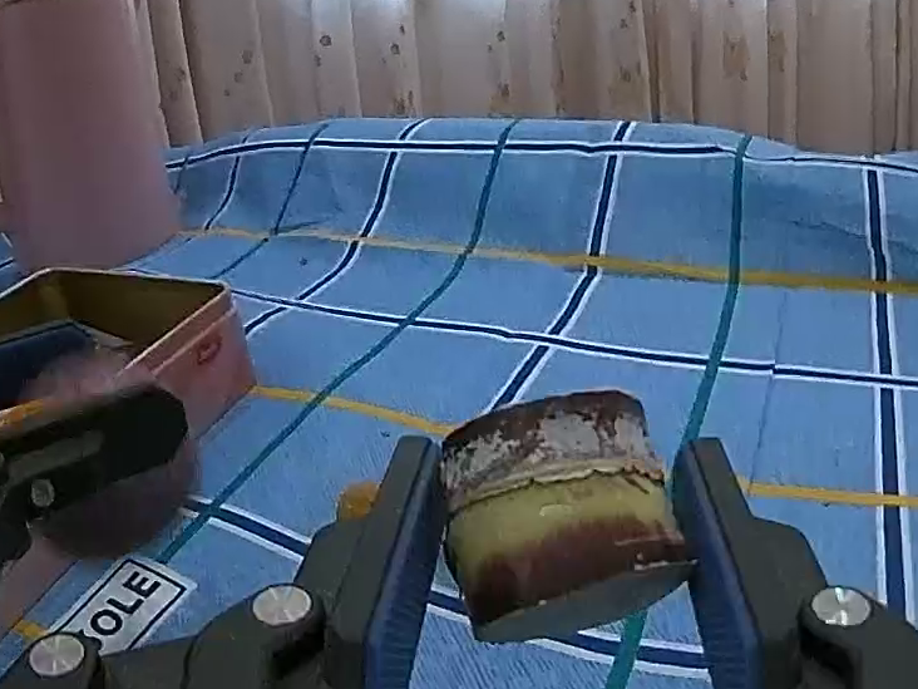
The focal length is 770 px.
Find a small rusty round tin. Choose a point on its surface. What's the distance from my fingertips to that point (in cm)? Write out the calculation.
Where the fingertips would meet: pixel (559, 471), depth ~ 12.9 cm
Small rusty round tin: pixel (564, 513), depth ~ 9.5 cm
Forward = object depth - fingertip depth = 9.5 - 12.9 = -3.4 cm
Right of the fingertips ~ 0.0 cm
Down from the fingertips ~ -0.4 cm
Total distance = sqrt(forward**2 + right**2 + down**2) = sqrt((-3.4)**2 + 0.0**2 + (-0.4)**2) = 3.4 cm
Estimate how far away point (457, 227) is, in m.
0.468
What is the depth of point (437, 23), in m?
1.324
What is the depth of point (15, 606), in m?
0.191
